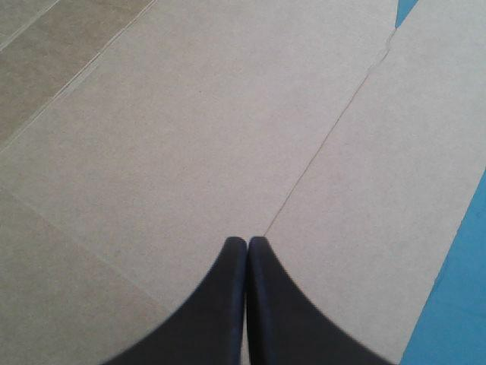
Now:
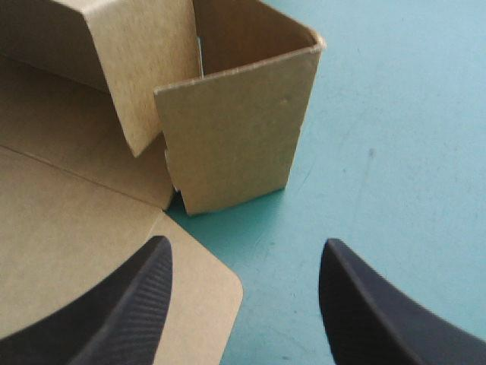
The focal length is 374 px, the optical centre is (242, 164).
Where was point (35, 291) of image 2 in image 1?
[79, 101]
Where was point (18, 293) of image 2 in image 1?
[63, 101]
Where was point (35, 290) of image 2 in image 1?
[80, 99]
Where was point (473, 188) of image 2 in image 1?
out of view
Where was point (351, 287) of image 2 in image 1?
on the gripper
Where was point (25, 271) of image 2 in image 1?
[71, 82]
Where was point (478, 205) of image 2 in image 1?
out of view
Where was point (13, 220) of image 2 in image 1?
[62, 39]
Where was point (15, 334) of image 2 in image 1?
on the gripper
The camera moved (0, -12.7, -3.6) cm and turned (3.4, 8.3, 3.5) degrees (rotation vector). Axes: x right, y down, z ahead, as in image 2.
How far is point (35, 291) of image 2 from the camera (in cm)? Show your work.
Same point in image 1: (79, 101)
Lens distortion: small
Corrected for the turn = (79, 101) rotated by (-3.4, -8.3, -3.5) degrees = (8, 132)
Parallax in y = 132 − 291 = -159 px
Pixels from centre = 132 − 164 = -32 px
Depth = (focal length × move down − pixels from centre × move ahead) / parallax = (374 × (-12.7) − (-32) × (-3.6)) / (-159) = (-4749.8 − 115.2) / (-159) = -4865 / (-159) = 30.6 cm
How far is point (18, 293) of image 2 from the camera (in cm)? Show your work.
Same point in image 1: (63, 101)
Lens distortion: small
Corrected for the turn = (63, 101) rotated by (-3.4, -8.3, -3.5) degrees = (-11, 133)
Parallax in y = 133 − 293 = -160 px
Pixels from centre = 133 − 164 = -31 px
Depth = (focal length × move down − pixels from centre × move ahead) / parallax = (374 × (-12.7) − (-31) × (-3.6)) / (-160) = (-4749.8 − 111.6) / (-160) = -4861.4 / (-160) = 30.4 cm
